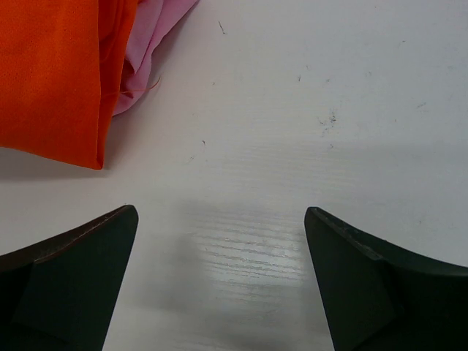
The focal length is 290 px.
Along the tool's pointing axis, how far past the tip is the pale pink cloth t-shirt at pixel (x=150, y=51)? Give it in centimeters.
14.5
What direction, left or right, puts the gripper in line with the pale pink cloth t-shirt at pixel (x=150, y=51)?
left
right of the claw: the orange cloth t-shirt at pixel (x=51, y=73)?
No.
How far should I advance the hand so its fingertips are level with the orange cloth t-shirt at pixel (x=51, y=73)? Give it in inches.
2.8
